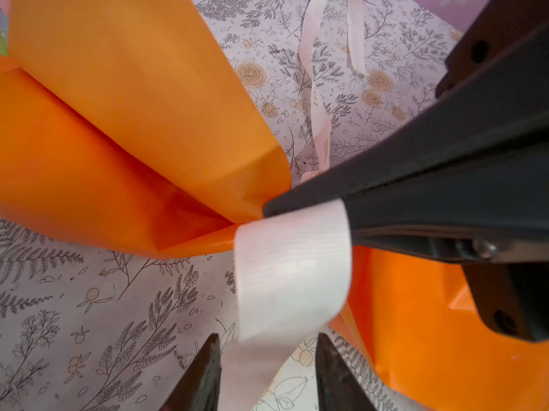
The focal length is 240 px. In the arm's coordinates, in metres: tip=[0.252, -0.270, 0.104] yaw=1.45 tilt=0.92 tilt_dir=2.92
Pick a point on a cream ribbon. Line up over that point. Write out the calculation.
Cream ribbon: at (320, 120)
Going straight down, the gripper lands at: (250, 339)
Offset right in the picture ≈ 0.077 m
Offset up in the picture ≈ 0.214 m
Picture right, in the arm's axes = (cos(yaw), sin(yaw)) = (cos(1.45), sin(1.45)) = (0.121, 0.993)
Picture up, in the arm's axes = (-sin(yaw), cos(yaw)) = (-0.993, 0.121)
Move = offset right * picture right + offset up * picture up = 0.077 * (0.121, 0.993) + 0.214 * (-0.993, 0.121) = (-0.203, 0.102) m
New position = tip + move = (0.252, -0.270) + (-0.203, 0.102) = (0.049, -0.168) m
Distance to move = sqrt((-0.203)^2 + 0.102^2) = 0.227 m
Lined up already (within 0.02 m)? 0.227 >= 0.02, so no
